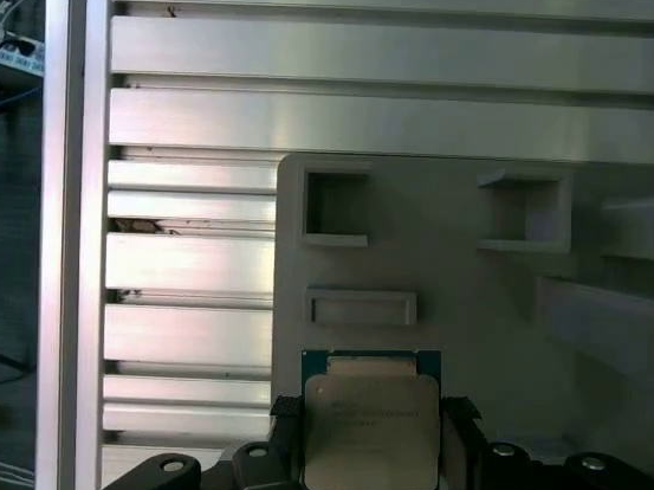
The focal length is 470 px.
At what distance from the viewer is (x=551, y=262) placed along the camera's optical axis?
0.814 ft

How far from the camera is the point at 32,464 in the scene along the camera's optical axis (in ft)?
3.692

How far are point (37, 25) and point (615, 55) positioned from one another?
1.226m

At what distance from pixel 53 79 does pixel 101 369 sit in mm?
162

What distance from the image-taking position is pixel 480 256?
24.8cm

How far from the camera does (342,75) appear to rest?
25.3cm

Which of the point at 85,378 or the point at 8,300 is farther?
the point at 8,300

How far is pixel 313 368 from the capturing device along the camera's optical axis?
0.149m

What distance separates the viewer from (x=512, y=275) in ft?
0.815

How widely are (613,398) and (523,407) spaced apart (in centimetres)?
5.0

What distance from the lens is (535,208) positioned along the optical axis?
234 millimetres

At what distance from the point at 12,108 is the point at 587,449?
1.258 metres

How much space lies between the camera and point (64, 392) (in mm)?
265

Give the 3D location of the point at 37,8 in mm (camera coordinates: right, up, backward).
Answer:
(-660, 538, -1067)

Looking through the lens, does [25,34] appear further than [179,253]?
Yes

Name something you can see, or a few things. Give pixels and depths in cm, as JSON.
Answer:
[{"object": "cpu", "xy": [370, 425], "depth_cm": 14.1}, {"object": "grey tray", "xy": [439, 253], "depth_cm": 24.9}]

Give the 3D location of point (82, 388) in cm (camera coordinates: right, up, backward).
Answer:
(-13.6, -8.0, -26.4)
